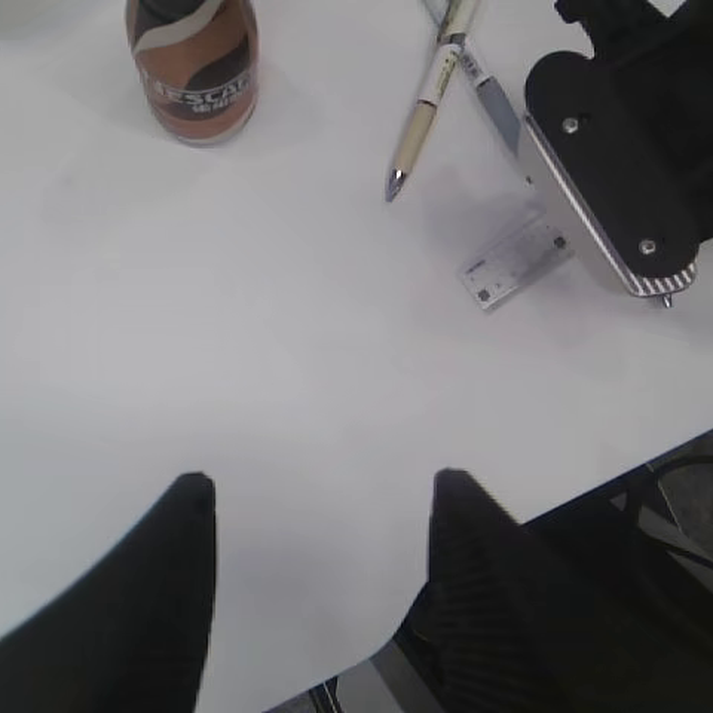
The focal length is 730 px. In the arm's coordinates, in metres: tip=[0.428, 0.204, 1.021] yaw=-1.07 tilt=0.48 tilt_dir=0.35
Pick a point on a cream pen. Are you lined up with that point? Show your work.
Cream pen: pixel (428, 104)
Going straight down, the gripper lands at: (276, 447)
Offset right in the picture ≈ 0.078 m
Offset up in the picture ≈ 0.183 m
Picture right, in the arm's axes = (cos(yaw), sin(yaw)) = (cos(-1.07), sin(-1.07)) = (0.480, -0.877)
Picture up, in the arm's axes = (-sin(yaw), cos(yaw)) = (0.877, 0.480)
Move = offset right × picture right + offset up × picture up = 0.078 × (0.480, -0.877) + 0.183 × (0.877, 0.480) = (0.198, 0.019) m
Goal = tip + move = (0.428, 0.204) + (0.198, 0.019) = (0.626, 0.223) m
Distance to move = √(0.198² + 0.019²) = 0.199 m
Lined up (within 0.02 m)? 0.199 ≥ 0.02, so no
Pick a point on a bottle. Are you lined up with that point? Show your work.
Bottle: pixel (192, 67)
Going straight down, the gripper lands at: (276, 447)
Offset right in the picture ≈ -0.040 m
Offset up in the picture ≈ 0.164 m
Picture right, in the arm's axes = (cos(yaw), sin(yaw)) = (cos(-1.07), sin(-1.07)) = (0.480, -0.877)
Picture up, in the arm's axes = (-sin(yaw), cos(yaw)) = (0.877, 0.480)
Move = offset right × picture right + offset up × picture up = -0.040 × (0.480, -0.877) + 0.164 × (0.877, 0.480) = (0.125, 0.114) m
Goal = tip + move = (0.428, 0.204) + (0.125, 0.114) = (0.553, 0.318) m
Distance to move = √(0.125² + 0.114²) = 0.169 m
Lined up (within 0.02 m)? 0.169 ≥ 0.02, so no
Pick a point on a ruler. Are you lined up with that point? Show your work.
Ruler: pixel (517, 260)
Going straight down, the gripper lands at: (276, 447)
Offset right in the picture ≈ 0.130 m
Offset up in the picture ≈ 0.102 m
Picture right, in the arm's axes = (cos(yaw), sin(yaw)) = (cos(-1.07), sin(-1.07)) = (0.480, -0.877)
Picture up, in the arm's axes = (-sin(yaw), cos(yaw)) = (0.877, 0.480)
Move = offset right × picture right + offset up × picture up = 0.130 × (0.480, -0.877) + 0.102 × (0.877, 0.480) = (0.152, -0.065) m
Goal = tip + move = (0.428, 0.204) + (0.152, -0.065) = (0.580, 0.139) m
Distance to move = √(0.152² + (-0.065)²) = 0.165 m
Lined up (within 0.02 m)? 0.165 ≥ 0.02, so no
